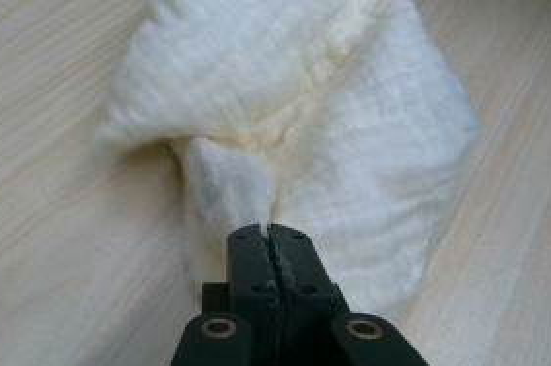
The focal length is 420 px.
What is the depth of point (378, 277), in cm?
12.9
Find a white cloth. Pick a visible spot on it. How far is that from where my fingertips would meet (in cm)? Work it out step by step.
Where the fingertips would meet: at (263, 261), depth ≈ 11.4 cm
White cloth: at (300, 94), depth ≈ 17.1 cm
Ahead = object depth - fingertip depth = 17.1 - 11.4 = 5.7 cm
Right of the fingertips ≈ 2.0 cm
Down from the fingertips ≈ -6.4 cm
Straight-line distance = sqrt(ahead^2 + right^2 + down^2) = sqrt(5.7^2 + 2.0^2 + (-6.4)^2) = 8.8 cm
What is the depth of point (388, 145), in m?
0.139
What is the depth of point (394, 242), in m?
0.132
